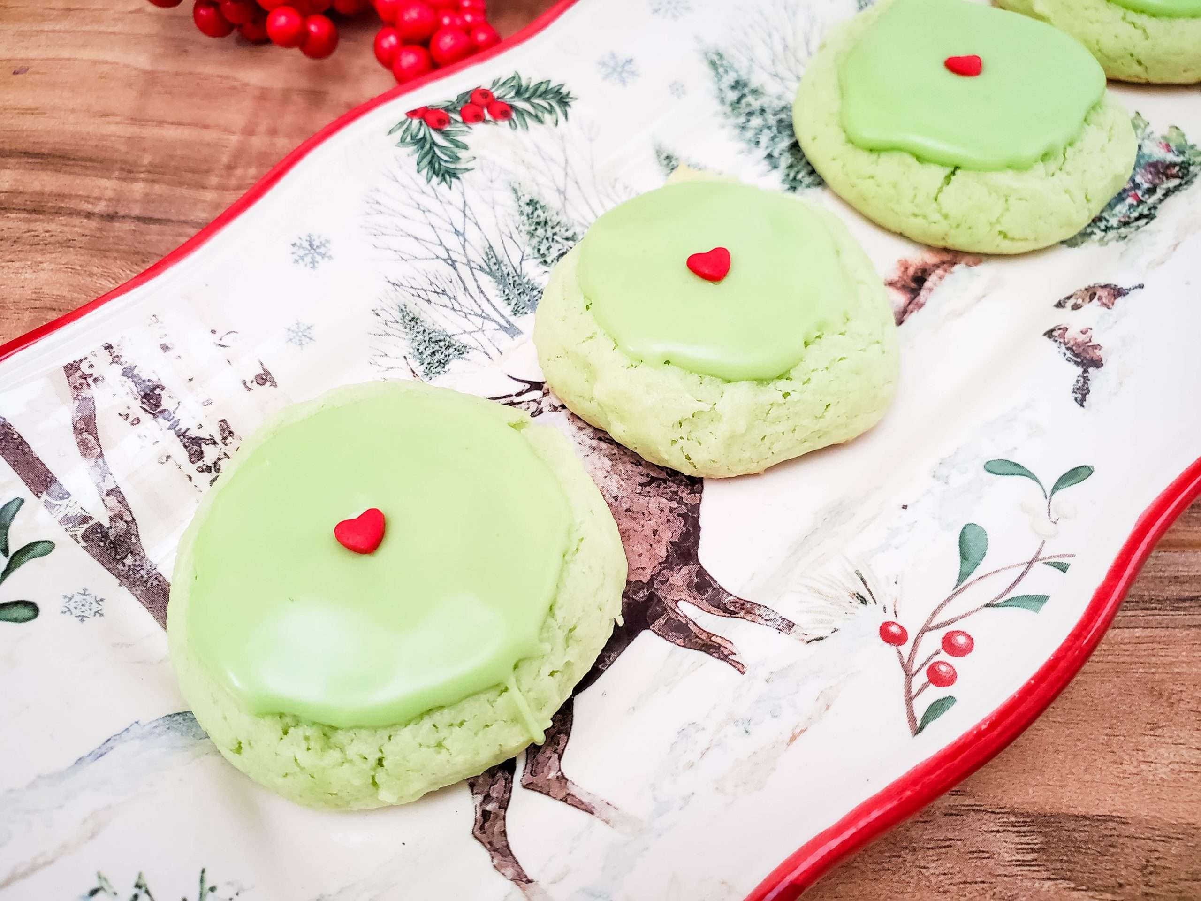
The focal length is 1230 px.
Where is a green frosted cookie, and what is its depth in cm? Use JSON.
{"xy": [391, 595], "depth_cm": 17.4}
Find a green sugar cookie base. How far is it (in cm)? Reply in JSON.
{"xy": [441, 728], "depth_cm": 17.4}
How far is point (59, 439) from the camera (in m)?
0.198
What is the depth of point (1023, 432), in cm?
21.4
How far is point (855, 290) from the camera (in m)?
0.213
